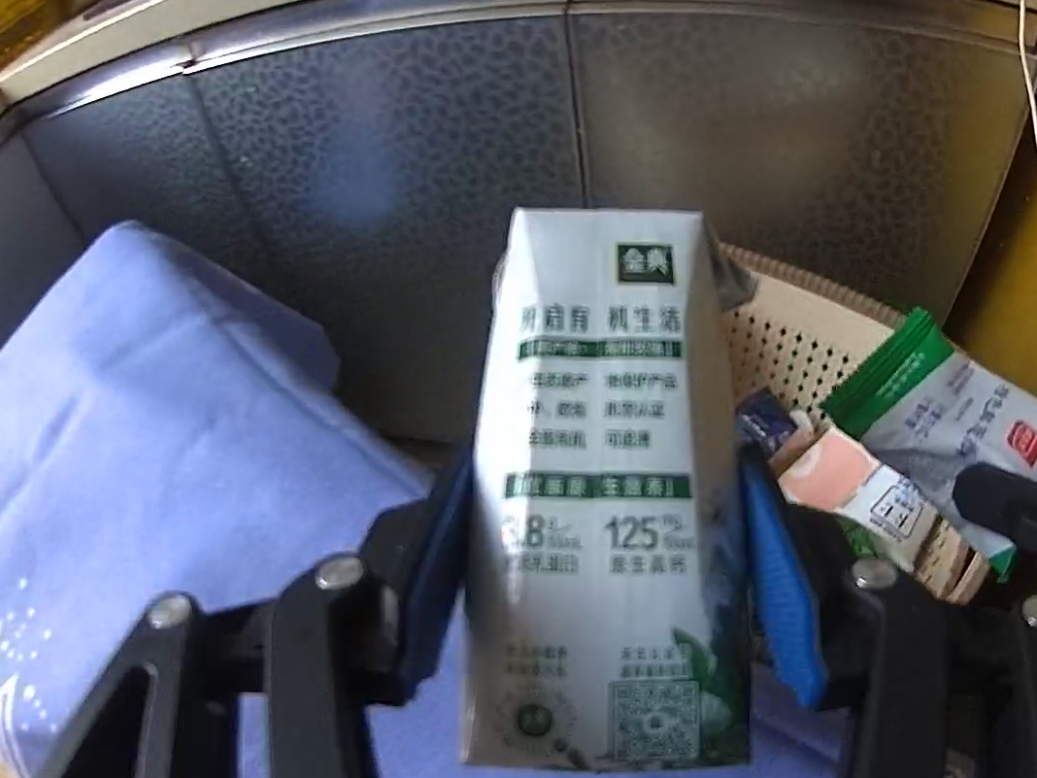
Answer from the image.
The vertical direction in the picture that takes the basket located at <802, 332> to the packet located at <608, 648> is down.
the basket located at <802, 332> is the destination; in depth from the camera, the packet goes farther
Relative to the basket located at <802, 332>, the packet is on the left in the image.
